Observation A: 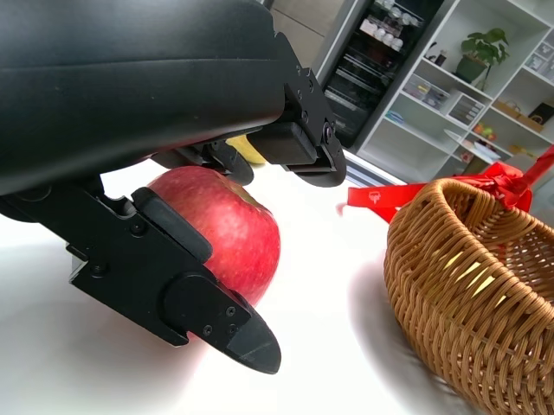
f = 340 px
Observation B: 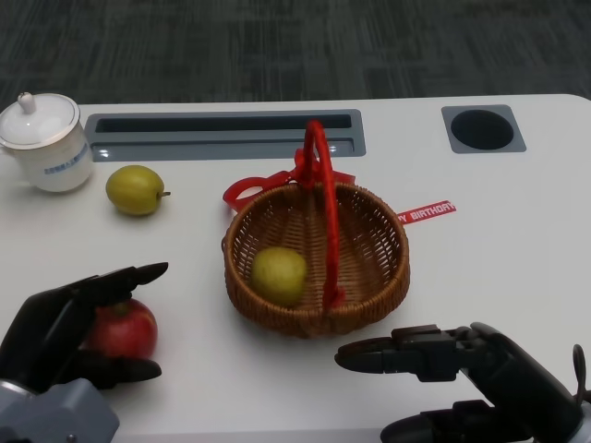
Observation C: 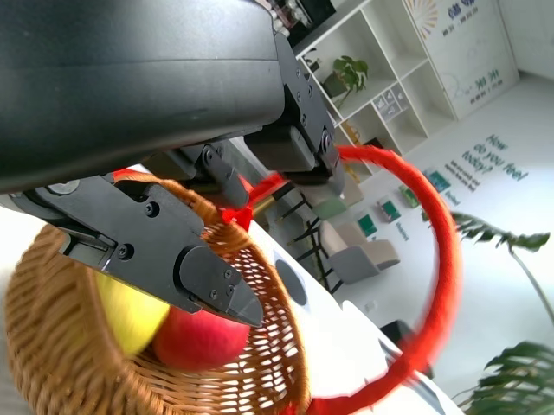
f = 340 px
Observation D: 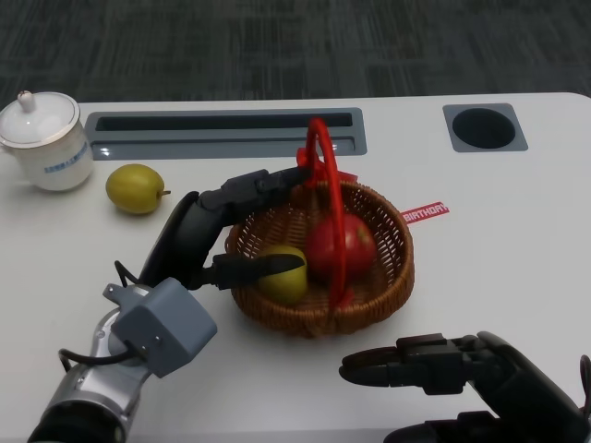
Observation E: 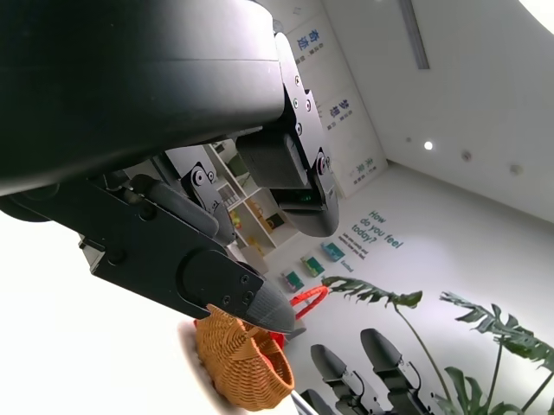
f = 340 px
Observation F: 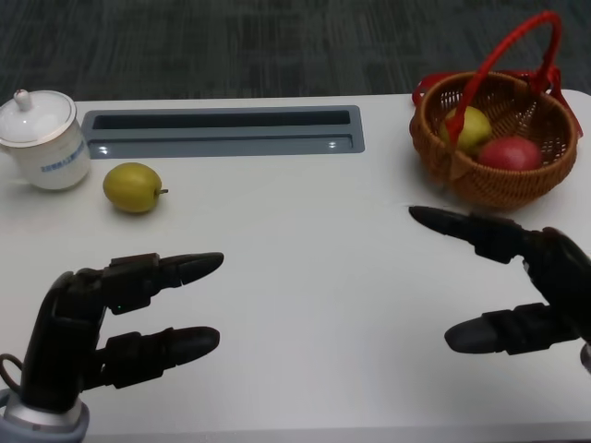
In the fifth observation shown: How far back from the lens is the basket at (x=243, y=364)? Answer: 17.9in
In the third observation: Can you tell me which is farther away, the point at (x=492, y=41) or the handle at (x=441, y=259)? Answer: the point at (x=492, y=41)
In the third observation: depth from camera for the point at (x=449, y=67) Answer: 133.5in
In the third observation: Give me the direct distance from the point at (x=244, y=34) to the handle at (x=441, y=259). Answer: 4.1in
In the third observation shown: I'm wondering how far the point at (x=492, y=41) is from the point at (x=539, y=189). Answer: 63.3in
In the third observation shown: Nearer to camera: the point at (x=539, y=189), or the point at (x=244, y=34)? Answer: the point at (x=244, y=34)
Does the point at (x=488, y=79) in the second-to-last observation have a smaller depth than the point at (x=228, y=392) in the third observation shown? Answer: nope
